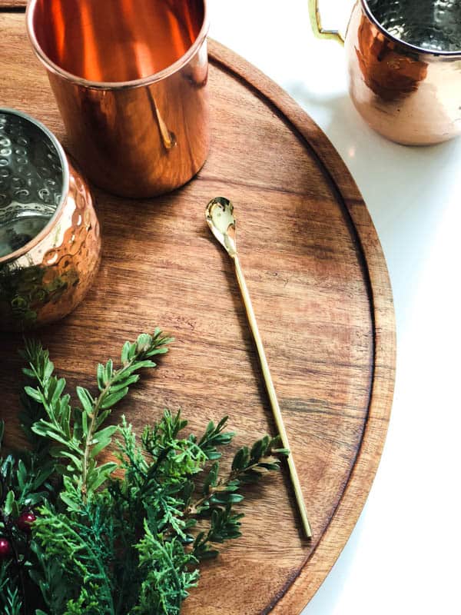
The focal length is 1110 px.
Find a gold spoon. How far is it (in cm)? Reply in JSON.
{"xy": [228, 241], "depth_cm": 56.1}
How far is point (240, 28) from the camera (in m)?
0.668
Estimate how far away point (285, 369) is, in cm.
53.8
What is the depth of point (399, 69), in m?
0.555
